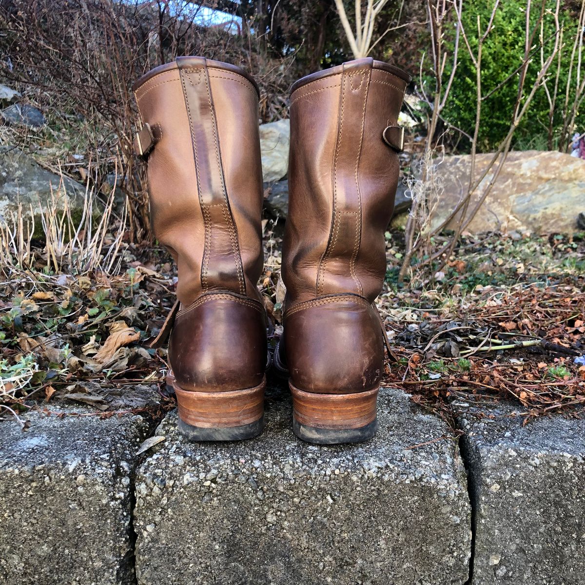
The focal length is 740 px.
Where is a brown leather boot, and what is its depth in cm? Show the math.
Location: (339, 245)
Opposite edges: (327, 441), (351, 61)
Size in the image = sqrt((351 - 327)^2 + (441 - 61)^2) = 381 px
Real size ≈ 30.8 cm
Distance from the camera = focal length * real size / size in the image = 740 * 30.8 / 381 = 59.8 cm
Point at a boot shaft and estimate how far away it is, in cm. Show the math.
Location: (204, 172)
Opposite edges: (189, 56), (220, 290)
Size in the image = sqrt((220 - 189)^2 + (290 - 56)^2) = 236 px
Real size ≈ 19.0 cm
Distance from the camera = focal length * real size / size in the image = 740 * 19.0 / 236 = 59.6 cm
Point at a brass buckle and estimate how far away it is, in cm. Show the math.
Location: (139, 140)
Opposite edges: (142, 156), (147, 122)
Size in the image = sqrt((147 - 142)^2 + (156 - 122)^2) = 34 px
Real size ≈ 2.8 cm
Distance from the camera = focal length * real size / size in the image = 740 * 2.8 / 34 = 60.9 cm
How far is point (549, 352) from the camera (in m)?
0.783
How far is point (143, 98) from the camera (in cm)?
60.0
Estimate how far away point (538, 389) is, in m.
0.666
